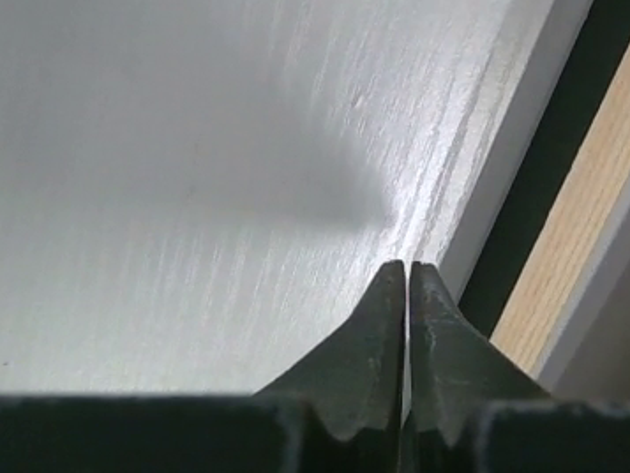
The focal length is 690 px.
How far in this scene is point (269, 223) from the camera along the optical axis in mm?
155

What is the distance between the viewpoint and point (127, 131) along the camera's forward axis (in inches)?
5.63

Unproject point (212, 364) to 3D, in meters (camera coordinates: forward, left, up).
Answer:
(0.171, 0.024, -0.030)

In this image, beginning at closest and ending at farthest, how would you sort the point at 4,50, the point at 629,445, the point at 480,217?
the point at 629,445
the point at 4,50
the point at 480,217

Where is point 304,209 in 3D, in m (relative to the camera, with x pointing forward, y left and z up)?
(0.155, 0.002, 0.006)

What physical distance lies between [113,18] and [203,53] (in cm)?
1.7

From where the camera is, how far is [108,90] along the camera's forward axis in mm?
139

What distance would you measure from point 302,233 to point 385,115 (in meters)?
0.033

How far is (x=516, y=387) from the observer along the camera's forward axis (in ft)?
0.276

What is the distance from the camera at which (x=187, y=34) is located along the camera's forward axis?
0.134 m

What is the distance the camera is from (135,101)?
0.140m

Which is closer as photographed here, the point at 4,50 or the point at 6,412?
the point at 6,412

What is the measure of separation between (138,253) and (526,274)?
8.5 cm

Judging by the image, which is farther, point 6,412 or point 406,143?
point 406,143

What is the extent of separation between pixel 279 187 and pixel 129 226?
32mm

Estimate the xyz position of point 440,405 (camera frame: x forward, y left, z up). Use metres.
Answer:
(0.078, -0.014, -0.019)

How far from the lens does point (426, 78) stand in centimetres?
14.4

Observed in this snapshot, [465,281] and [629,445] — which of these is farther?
[465,281]

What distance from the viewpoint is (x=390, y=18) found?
0.451ft

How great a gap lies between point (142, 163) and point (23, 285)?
3.7 cm

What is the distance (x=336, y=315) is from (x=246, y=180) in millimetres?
41

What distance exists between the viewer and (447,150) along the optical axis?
0.499ft

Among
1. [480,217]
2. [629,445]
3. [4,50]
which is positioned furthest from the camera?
[480,217]
